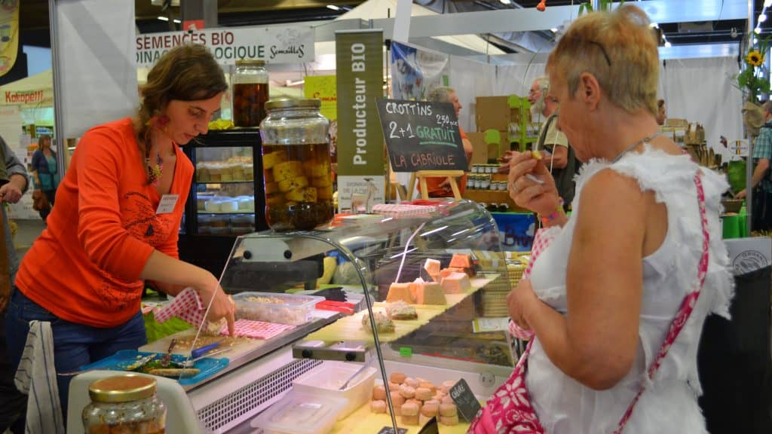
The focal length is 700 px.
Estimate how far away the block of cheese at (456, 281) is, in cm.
287.1
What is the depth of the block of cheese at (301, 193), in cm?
210.4
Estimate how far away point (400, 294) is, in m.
2.59
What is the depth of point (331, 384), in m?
2.60
